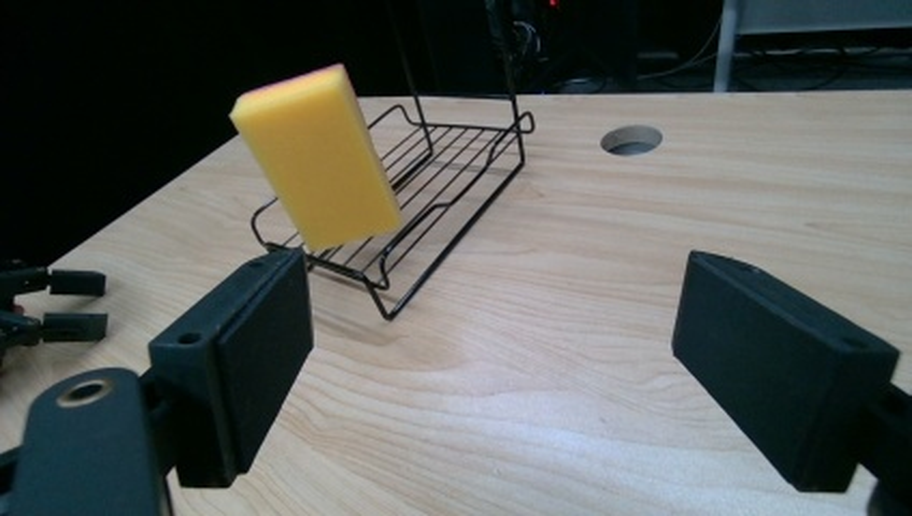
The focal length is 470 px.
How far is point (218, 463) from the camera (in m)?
0.066
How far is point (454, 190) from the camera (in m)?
0.416
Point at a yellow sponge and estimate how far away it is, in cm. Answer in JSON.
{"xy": [295, 117], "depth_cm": 27.1}
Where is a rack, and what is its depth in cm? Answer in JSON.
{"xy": [454, 164], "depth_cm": 44.8}
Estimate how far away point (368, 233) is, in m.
0.327
